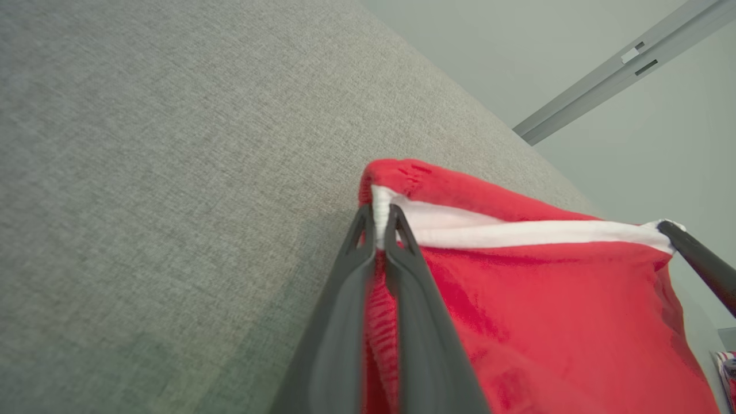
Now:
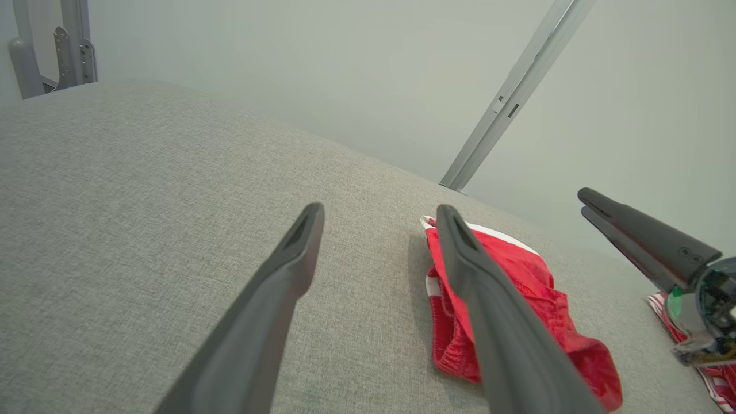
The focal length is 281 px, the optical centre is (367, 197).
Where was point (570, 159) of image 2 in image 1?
[681, 152]
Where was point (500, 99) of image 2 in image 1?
[638, 46]
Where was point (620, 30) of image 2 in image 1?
out of view
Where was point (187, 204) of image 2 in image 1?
[164, 106]
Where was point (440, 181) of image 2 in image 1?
[511, 132]
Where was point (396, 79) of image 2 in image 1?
out of view
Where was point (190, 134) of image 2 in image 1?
out of view
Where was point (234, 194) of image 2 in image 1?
[254, 102]
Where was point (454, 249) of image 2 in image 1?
on the gripper
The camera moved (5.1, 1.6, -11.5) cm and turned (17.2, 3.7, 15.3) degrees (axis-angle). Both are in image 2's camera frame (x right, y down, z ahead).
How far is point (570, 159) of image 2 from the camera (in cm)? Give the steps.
Same point in image 1: (681, 152)
Lens distortion: too large to triangulate
Depth: about 72.0 cm
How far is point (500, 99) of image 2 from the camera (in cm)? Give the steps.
Same point in image 1: (638, 46)
Lens distortion: too large to triangulate
Depth: about 65.5 cm
